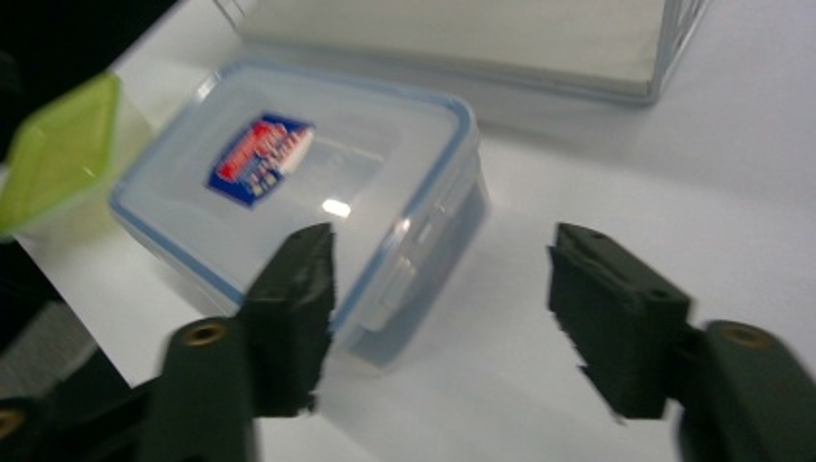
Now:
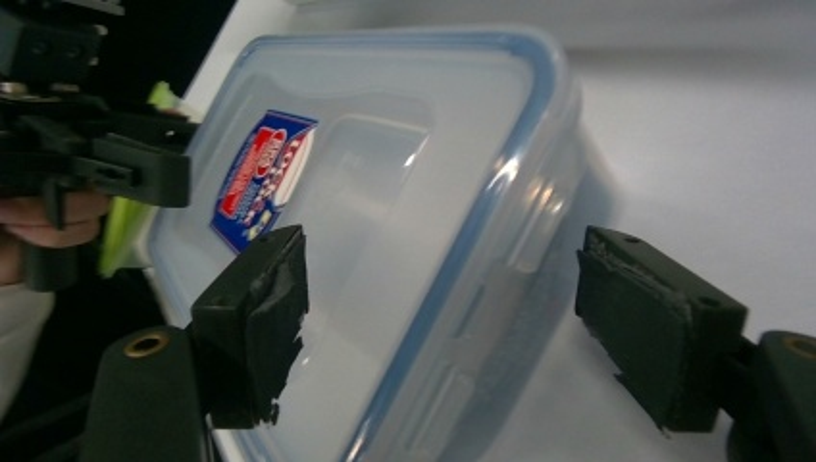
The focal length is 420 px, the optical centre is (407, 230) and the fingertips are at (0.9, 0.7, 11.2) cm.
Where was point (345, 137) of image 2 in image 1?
[336, 139]
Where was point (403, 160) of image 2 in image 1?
[374, 160]
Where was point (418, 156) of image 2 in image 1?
[385, 159]
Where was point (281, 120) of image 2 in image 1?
[279, 119]
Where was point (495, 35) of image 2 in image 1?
[442, 98]
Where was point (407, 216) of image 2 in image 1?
[374, 196]
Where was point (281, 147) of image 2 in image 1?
[282, 137]
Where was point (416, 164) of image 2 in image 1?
[383, 164]
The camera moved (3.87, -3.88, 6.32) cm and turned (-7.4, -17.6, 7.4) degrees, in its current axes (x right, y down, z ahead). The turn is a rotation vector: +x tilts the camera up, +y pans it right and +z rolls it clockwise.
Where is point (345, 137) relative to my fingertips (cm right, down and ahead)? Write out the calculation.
In image 1: (336, 139)
Lens distortion: small
With the camera's turn undone = (336, 139) rotated by (7.4, 17.6, -7.4) degrees = (451, 83)
Parallax in x = 451 − 345 = 106 px
Pixels from centre = 451 − 407 = 44 px
Depth = (focal length × move right − pixels from centre × move ahead) ÷ parallax = (420 × 3.87 − 44 × 6.32) ÷ 106 = (1625.4 − 278.08) ÷ 106 = 1347.32 ÷ 106 = 12.7 cm
Right of the camera = (x − centre x) × depth ÷ focal length = (345 − 407) × 12.7 ÷ 420 = -1.9 cm
Down from the camera = (y − centre y) × depth ÷ focal length = (137 − 230) × 12.7 ÷ 420 = -2.8 cm
From the fingertips = (right, down, depth) − fingertips = (-1.9, -2.8, 12.7) − (0.9, 0.7, 11.2) = (-2.8, -3.5, 1.5) cm
Would the fingertips close on that exact spot? no
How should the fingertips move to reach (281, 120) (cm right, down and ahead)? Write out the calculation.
In image 1: (279, 119)
Lens distortion: small
With the camera's turn undone = (279, 119) rotated by (7.4, 17.6, -7.4) degrees = (393, 75)
Parallax in x = 393 − 281 = 112 px
Pixels from centre = 393 − 407 = -14 px
Depth = (focal length × move right − pixels from centre × move ahead) ÷ parallax = (420 × 3.87 − (-14) × 6.32) ÷ 112 = (1625.4 − (-88.48)) ÷ 112 = 1713.88 ÷ 112 = 15.3 cm
Right of the camera = (x − centre x) × depth ÷ focal length = (281 − 407) × 15.3 ÷ 420 = -4.6 cm
Down from the camera = (y − centre y) × depth ÷ focal length = (120 − 230) × 15.3 ÷ 420 = -4.0 cm
From the fingertips = (right, down, depth) − fingertips = (-4.6, -4.0, 15.3) − (0.9, 0.7, 11.2) = (-5.5, -4.7, 4.1) cm
Would the fingertips close on that exact spot? no
